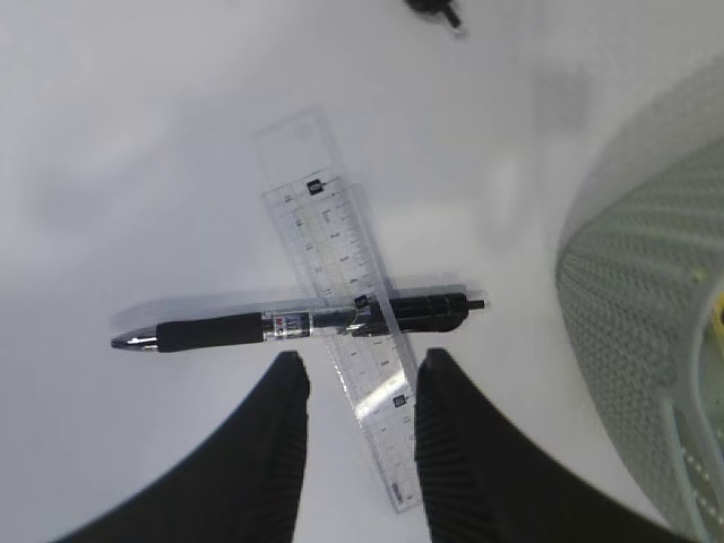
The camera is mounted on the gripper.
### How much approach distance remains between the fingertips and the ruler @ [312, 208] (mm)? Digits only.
92

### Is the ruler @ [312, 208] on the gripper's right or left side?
left

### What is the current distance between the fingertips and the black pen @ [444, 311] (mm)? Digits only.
115

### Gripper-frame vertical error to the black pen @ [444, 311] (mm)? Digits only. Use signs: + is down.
45

